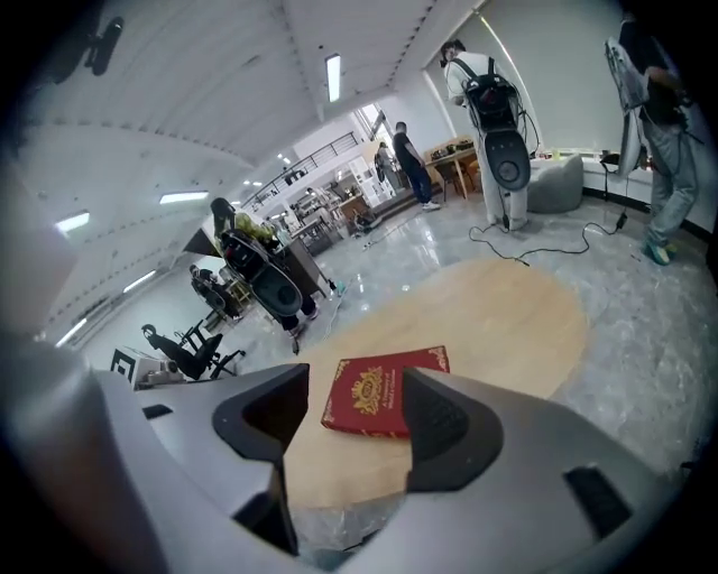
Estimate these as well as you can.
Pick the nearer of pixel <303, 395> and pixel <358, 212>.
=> Pixel <303, 395>.
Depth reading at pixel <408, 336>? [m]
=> 0.44 m.
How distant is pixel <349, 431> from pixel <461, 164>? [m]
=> 3.17 m.
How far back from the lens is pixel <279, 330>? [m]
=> 1.97 m.
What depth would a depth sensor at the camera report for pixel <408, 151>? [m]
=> 2.22 m.
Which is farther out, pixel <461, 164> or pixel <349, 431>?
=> Pixel <461, 164>.
